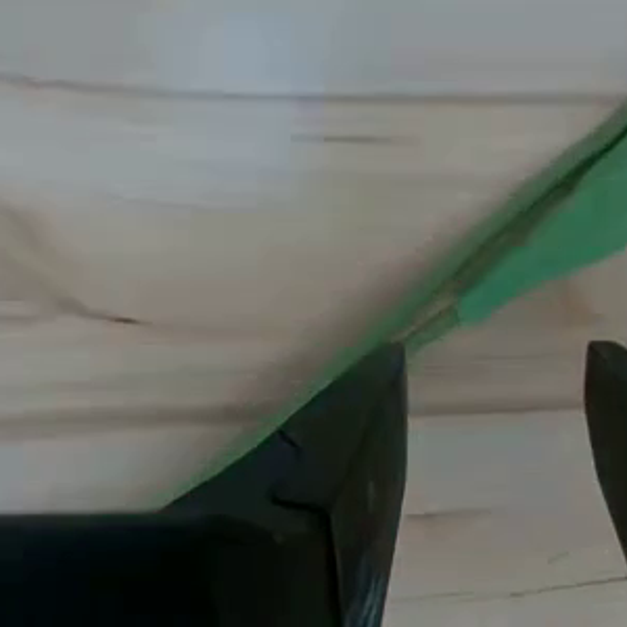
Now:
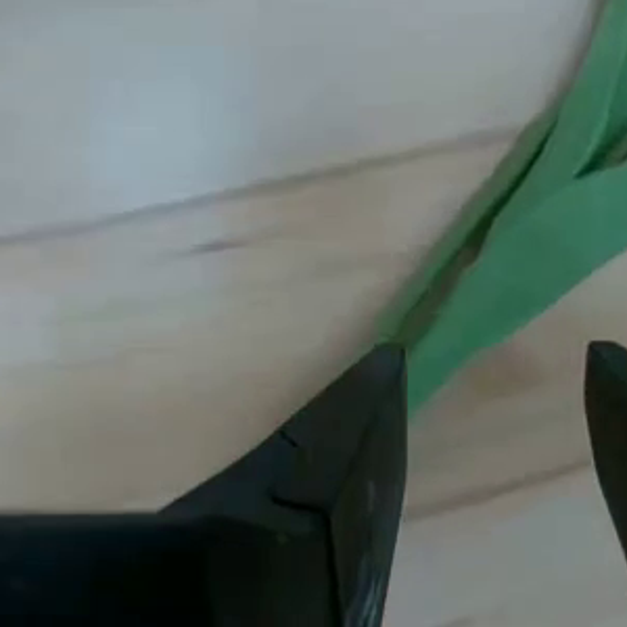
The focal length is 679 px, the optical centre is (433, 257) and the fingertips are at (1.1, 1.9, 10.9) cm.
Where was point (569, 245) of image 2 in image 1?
out of view
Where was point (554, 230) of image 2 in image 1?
out of view
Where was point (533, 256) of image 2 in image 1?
[615, 207]
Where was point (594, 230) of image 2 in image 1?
out of view
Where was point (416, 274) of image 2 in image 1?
[507, 206]
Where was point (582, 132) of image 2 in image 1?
out of view
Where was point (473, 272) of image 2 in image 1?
[560, 211]
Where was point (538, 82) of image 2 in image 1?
out of view
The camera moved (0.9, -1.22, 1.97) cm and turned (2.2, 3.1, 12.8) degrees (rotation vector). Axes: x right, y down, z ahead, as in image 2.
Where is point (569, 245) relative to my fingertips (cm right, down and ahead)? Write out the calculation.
Same point in image 1: out of view, so can't triangulate
Depth ≈ 13.3 cm
Right of the camera = (x - centre x) * depth / focal length = (569 - 433) * 13.3 / 679 = 2.7 cm
Down from the camera = (y - centre y) * depth / focal length = (245 - 257) * 13.3 / 679 = -0.2 cm
From the fingertips = (right, down, depth) - fingertips = (2.7, -0.2, 13.3) - (1.1, 1.9, 10.9) = (1.6, -2.1, 2.4) cm
Between the fingers? no
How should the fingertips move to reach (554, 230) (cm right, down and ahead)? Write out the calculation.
Same point in image 1: out of view, so can't triangulate
Depth ≈ 13.1 cm
Right of the camera = (x - centre x) * depth / focal length = (554 - 433) * 13.1 / 679 = 2.3 cm
Down from the camera = (y - centre y) * depth / focal length = (230 - 257) * 13.1 / 679 = -0.5 cm
From the fingertips = (right, down, depth) - fingertips = (2.3, -0.5, 13.1) - (1.1, 1.9, 10.9) = (1.2, -2.4, 2.2) cm
Between the fingers? no
